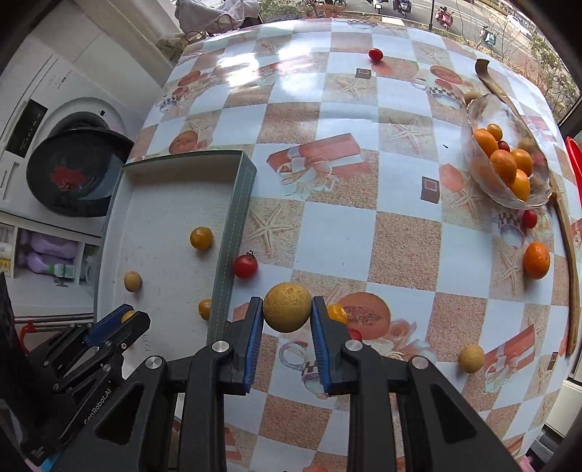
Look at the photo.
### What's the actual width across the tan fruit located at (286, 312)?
Close to 2.4 cm.

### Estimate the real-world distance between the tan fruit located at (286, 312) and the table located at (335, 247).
I get 10.1 cm.

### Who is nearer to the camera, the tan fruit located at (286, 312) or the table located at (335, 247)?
The tan fruit is nearer.

